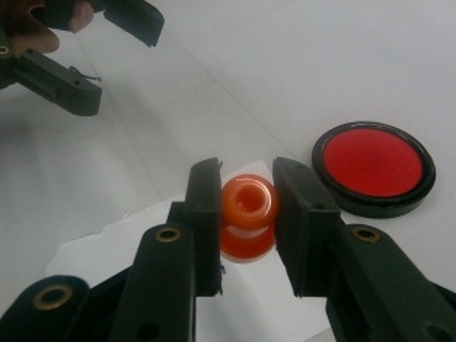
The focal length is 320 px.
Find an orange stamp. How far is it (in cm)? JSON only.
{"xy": [246, 214], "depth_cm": 9.2}
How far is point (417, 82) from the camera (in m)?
0.251
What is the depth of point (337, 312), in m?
0.071
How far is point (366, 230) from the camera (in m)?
0.072
